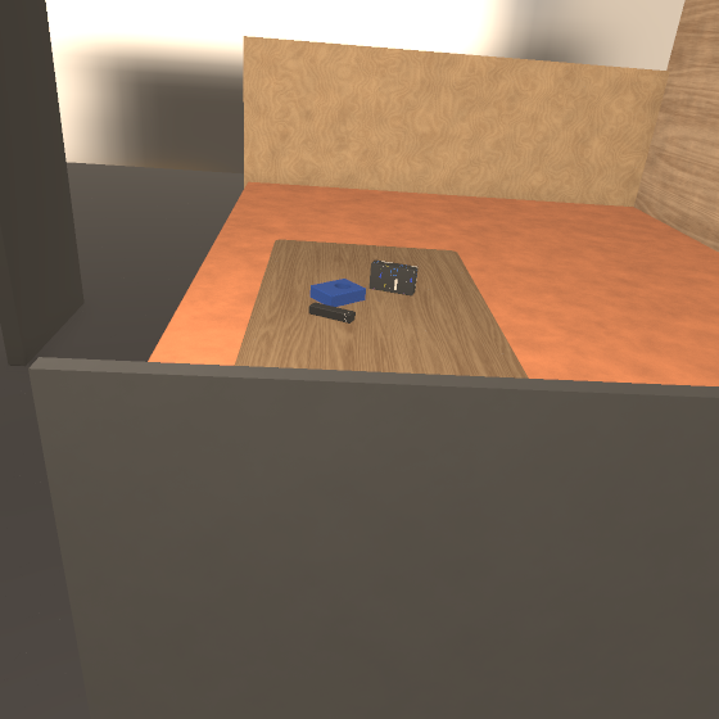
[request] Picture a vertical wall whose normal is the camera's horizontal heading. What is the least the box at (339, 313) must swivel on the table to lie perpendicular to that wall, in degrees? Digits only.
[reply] 69
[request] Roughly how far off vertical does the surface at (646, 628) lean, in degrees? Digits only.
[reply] 0
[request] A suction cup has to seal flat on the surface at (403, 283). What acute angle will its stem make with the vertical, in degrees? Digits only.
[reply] 90
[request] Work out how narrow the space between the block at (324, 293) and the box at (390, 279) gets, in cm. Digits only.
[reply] 4
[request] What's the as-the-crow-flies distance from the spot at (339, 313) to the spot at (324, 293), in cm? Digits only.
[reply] 7
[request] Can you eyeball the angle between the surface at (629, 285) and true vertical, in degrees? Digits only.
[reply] 90
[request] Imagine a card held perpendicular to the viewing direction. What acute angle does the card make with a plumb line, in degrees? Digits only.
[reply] 26
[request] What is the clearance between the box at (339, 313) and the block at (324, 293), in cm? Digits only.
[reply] 2
